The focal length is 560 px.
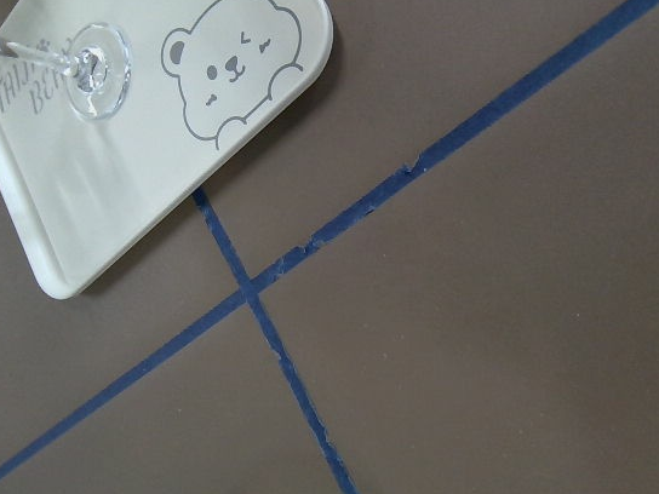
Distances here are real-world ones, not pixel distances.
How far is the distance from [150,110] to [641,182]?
12.07 inches

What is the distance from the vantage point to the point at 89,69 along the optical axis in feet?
1.349

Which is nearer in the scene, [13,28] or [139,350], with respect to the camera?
[139,350]

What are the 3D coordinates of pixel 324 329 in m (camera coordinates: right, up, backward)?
(-0.003, -0.049, -0.331)

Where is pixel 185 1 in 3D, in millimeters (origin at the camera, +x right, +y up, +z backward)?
(-95, 162, -372)

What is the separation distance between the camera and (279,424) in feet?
1.147

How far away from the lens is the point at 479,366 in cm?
28.6

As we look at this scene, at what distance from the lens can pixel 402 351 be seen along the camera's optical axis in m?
0.307

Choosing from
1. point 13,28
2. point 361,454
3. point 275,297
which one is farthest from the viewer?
point 13,28

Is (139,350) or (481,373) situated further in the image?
(139,350)

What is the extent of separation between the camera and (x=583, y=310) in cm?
26.1

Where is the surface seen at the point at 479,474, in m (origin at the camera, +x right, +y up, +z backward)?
(0.078, -0.118, -0.288)

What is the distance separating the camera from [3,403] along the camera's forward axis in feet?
1.630

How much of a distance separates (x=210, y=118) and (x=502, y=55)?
0.609ft

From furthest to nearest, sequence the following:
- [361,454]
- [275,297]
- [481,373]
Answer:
[275,297] > [361,454] > [481,373]

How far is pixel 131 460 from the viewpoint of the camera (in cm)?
41.7

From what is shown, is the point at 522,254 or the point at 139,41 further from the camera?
the point at 139,41

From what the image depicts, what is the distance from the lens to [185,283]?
1.259 feet

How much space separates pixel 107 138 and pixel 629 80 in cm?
34.0

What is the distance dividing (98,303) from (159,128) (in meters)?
0.143

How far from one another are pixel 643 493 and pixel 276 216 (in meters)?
0.238

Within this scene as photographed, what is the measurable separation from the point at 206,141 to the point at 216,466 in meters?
0.217

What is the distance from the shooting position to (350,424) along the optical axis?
32.5 cm
